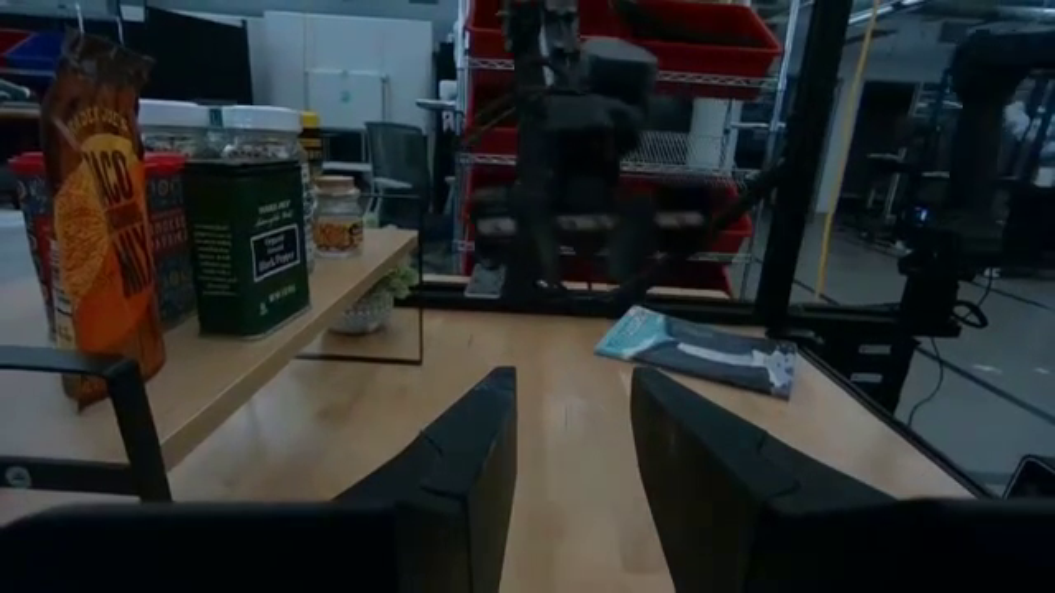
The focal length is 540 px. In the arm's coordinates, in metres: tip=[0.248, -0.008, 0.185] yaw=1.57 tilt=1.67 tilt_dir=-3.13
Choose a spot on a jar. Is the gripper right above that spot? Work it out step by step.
Jar: pixel (338, 219)
Going straight down, the gripper lands: below the picture
Gap right in the picture ~ -0.159 m
Gap up in the picture ~ 0.303 m
Picture right, in the arm's axes = (cos(yaw), sin(yaw)) = (cos(1.57), sin(1.57)) = (0.001, 1.000)
Picture up, in the arm's axes = (-sin(yaw), cos(yaw)) = (-1.000, 0.001)
Move = gap right * picture right + gap up * picture up = -0.159 * (0.001, 1.000) + 0.303 * (-1.000, 0.001) = (-0.303, -0.159) m
New position = tip + move = (0.248, -0.008) + (-0.303, -0.159) = (-0.055, -0.167) m
Distance to move = sqrt((-0.303)**2 + (-0.159)**2) = 0.342 m
Lined up (within 0.02 m)? 0.342 >= 0.02, so no
